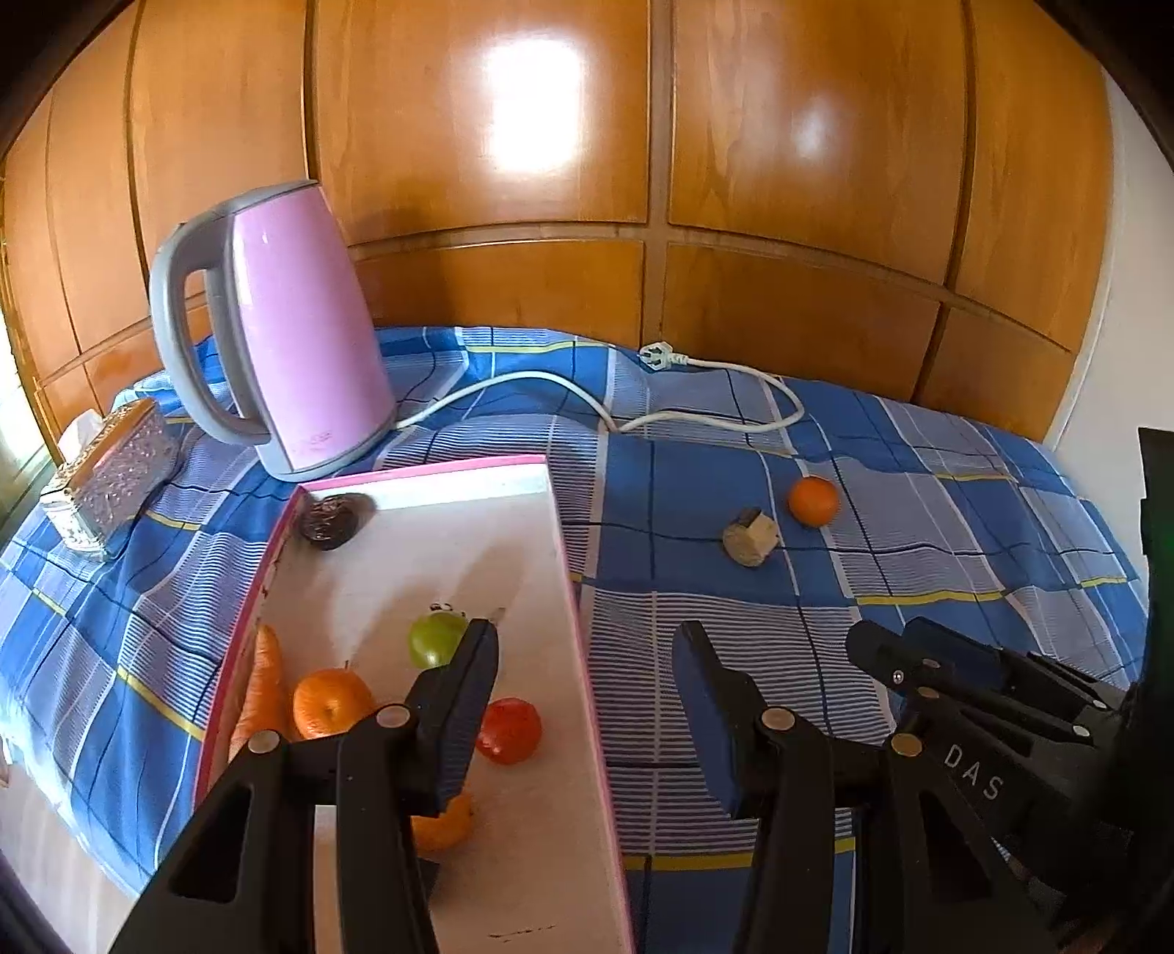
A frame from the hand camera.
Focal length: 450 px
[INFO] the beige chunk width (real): 3.8 centimeters
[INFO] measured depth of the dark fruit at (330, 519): 26.7 centimeters
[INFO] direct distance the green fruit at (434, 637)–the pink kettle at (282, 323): 25.2 centimeters
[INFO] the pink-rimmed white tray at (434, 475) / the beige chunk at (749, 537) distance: 21.0 centimeters
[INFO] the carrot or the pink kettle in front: the carrot
